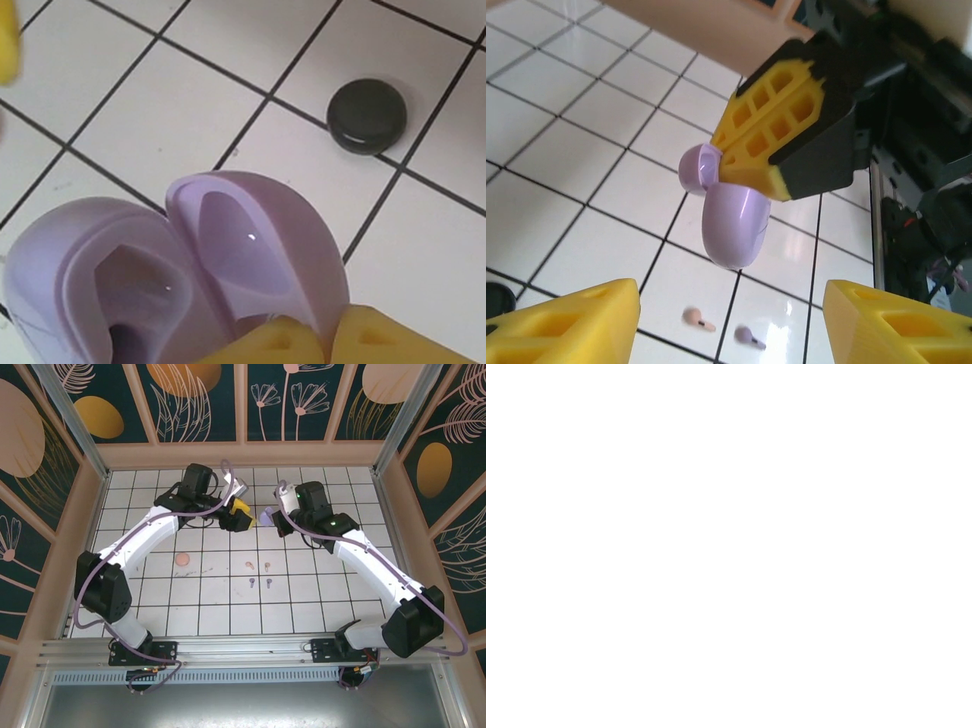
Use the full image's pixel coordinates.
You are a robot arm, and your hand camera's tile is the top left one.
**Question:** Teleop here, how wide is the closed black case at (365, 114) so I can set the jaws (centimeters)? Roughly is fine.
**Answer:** 5 cm.

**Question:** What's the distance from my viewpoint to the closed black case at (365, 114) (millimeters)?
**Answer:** 336 mm.

